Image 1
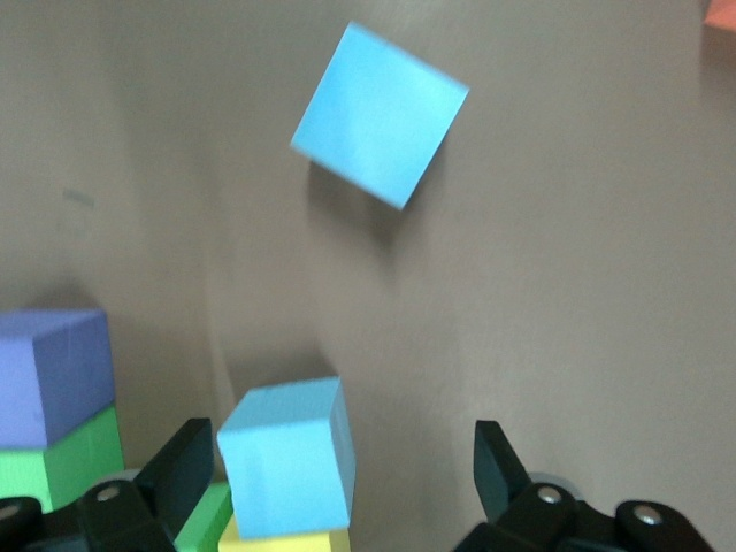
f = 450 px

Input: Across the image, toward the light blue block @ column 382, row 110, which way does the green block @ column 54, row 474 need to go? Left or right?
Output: right
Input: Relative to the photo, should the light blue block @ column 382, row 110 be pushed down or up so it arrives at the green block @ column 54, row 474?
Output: down
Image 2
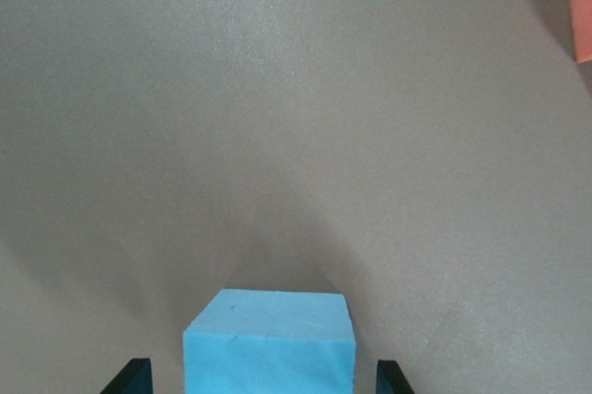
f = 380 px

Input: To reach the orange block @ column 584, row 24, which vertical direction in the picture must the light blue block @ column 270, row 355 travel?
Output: up
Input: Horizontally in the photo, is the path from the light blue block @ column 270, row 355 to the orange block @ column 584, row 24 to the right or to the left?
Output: right
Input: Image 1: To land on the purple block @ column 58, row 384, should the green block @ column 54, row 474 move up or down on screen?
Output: up
